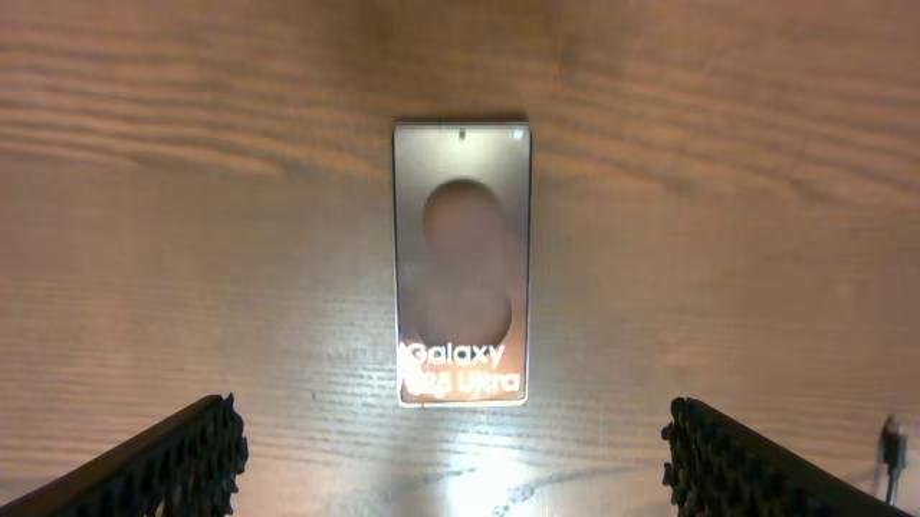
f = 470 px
<question>How far does the phone seen at (462, 162) sit from the gripper fingertips?</question>
<answer>19.0 centimetres</answer>
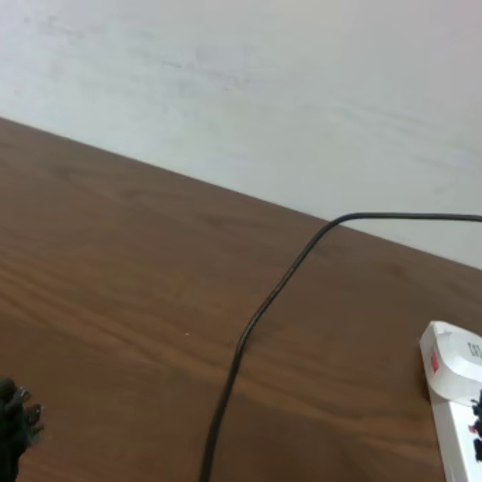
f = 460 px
<question>How far does the white adapter seen at (462, 365) sit from the gripper fingertips?</question>
<answer>27.7 centimetres</answer>
